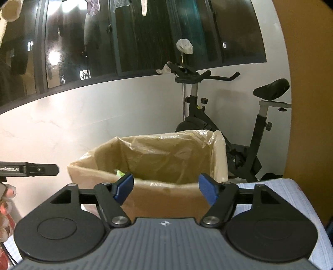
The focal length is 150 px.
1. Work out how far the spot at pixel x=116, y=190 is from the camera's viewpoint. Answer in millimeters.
95 mm
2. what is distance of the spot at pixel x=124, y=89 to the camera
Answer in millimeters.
1231 mm
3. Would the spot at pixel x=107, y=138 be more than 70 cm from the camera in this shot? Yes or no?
yes
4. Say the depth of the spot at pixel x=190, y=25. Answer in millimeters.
1479 mm
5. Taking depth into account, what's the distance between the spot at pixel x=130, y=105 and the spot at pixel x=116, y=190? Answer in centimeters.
125.9 cm
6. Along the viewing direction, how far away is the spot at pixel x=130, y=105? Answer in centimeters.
128.9 cm
